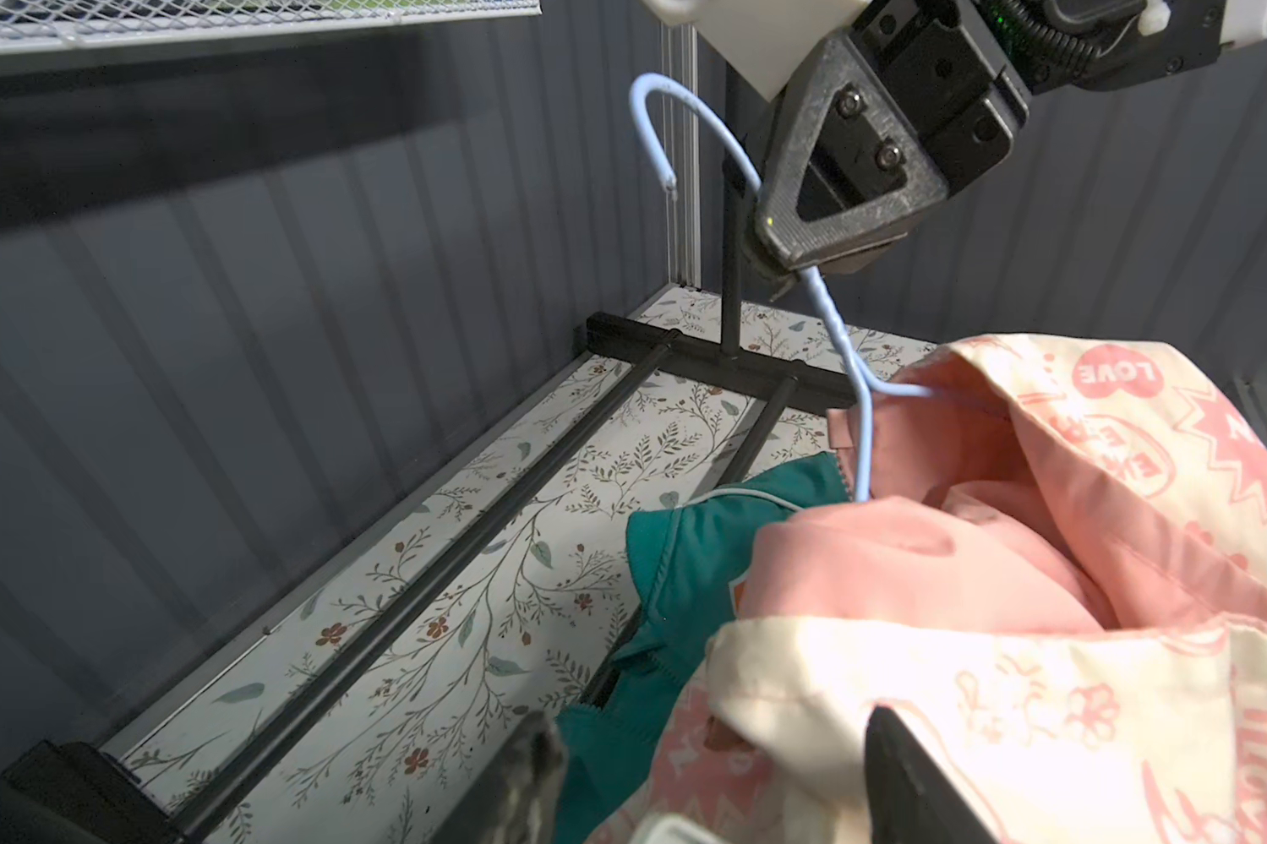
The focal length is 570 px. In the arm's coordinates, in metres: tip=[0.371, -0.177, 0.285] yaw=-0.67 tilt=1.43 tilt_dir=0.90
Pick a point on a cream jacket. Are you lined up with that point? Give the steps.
Cream jacket: pixel (1036, 699)
Where the gripper would land if it went straight down: below the picture
Offset right in the picture ≈ 0.076 m
Offset up in the picture ≈ 0.022 m
Picture right, in the arm's axes = (cos(yaw), sin(yaw)) = (cos(-0.67), sin(-0.67)) = (0.784, -0.621)
Picture up, in the arm's axes = (-sin(yaw), cos(yaw)) = (0.621, 0.784)
Move = offset right * picture right + offset up * picture up = 0.076 * (0.784, -0.621) + 0.022 * (0.621, 0.784) = (0.073, -0.030) m
Goal = tip + move = (0.371, -0.177) + (0.073, -0.030) = (0.444, -0.207) m
Length of the move = sqrt(0.073^2 + (-0.030)^2) = 0.079 m
Lined up (within 0.02 m)? 0.079 >= 0.02, so no
